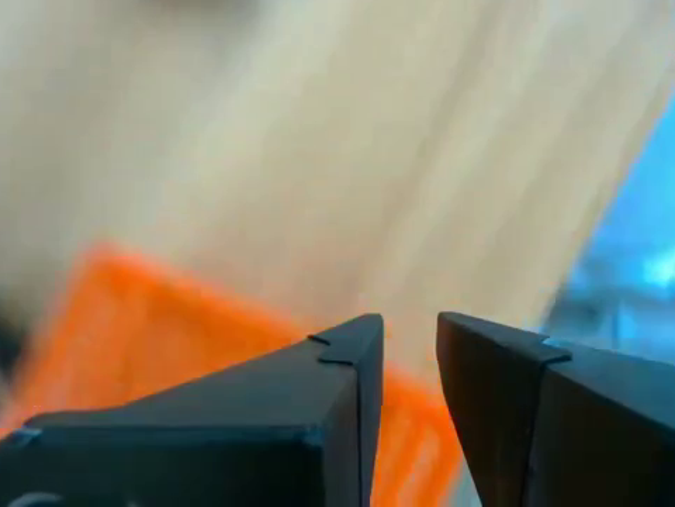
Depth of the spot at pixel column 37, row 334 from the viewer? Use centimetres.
35.8 centimetres
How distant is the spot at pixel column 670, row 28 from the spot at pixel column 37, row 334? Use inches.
19.0 inches
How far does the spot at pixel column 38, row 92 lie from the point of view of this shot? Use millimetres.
354 millimetres
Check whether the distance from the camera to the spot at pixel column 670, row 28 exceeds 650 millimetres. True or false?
false
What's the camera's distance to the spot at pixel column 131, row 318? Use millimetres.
228 millimetres
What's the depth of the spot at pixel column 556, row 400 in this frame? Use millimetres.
60 millimetres
